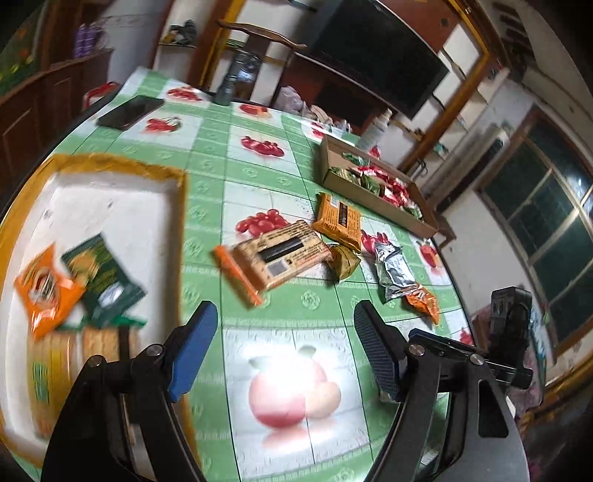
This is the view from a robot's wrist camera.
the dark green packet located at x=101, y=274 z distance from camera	14 cm.
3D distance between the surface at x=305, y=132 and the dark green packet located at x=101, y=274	56 cm.
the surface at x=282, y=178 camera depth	36 cm.
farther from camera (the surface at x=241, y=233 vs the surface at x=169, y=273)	The surface at x=241, y=233.
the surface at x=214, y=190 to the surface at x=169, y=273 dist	14 cm.
